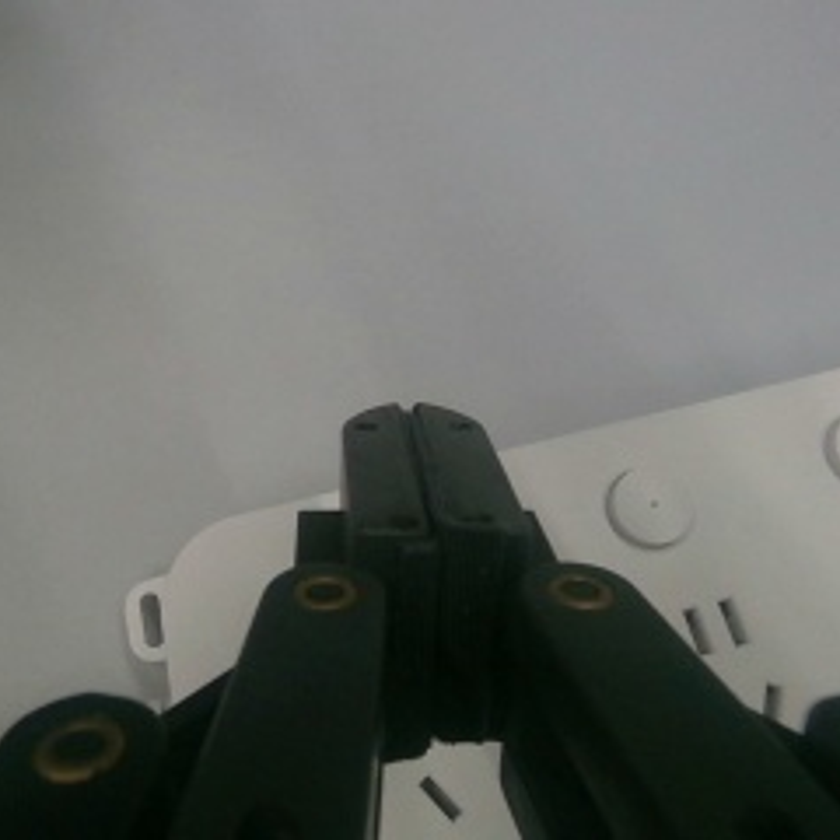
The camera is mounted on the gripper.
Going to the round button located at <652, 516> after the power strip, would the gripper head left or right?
Left.
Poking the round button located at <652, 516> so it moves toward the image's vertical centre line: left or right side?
Right.
